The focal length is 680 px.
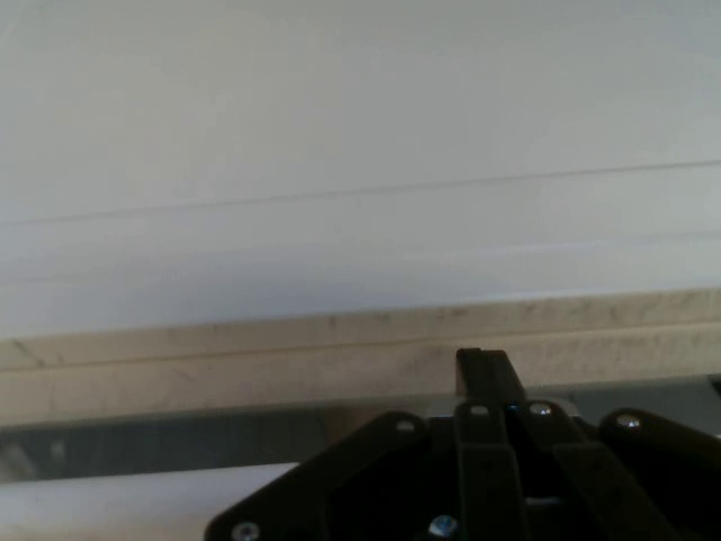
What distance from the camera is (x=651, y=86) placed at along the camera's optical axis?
279 millimetres

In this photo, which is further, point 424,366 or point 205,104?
point 205,104

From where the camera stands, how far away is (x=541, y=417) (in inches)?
5.33

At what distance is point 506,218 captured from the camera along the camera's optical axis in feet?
0.773

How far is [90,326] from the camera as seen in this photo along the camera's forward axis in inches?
8.52

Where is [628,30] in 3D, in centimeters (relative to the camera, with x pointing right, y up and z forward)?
(11.9, 10.7, 30.7)

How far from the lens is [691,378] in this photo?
0.800 feet

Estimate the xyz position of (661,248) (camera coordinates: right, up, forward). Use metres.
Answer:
(0.097, 0.007, 0.222)

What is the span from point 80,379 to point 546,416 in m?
0.162

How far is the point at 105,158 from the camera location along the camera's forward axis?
0.885 ft

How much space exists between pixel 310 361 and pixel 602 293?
9.7cm

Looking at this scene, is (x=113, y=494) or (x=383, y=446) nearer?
(x=383, y=446)

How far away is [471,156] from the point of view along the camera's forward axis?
10.17 inches

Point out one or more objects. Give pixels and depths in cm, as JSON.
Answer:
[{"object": "white handle bar", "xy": [113, 502], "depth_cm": 20.0}]

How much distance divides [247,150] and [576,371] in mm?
148

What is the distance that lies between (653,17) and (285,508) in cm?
29.5

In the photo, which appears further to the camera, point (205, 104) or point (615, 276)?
point (205, 104)

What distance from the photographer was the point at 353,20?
1.079ft
